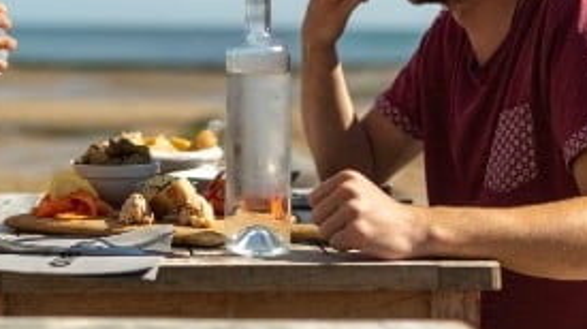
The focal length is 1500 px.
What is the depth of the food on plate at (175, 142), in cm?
331.8
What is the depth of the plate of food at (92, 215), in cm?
244.7
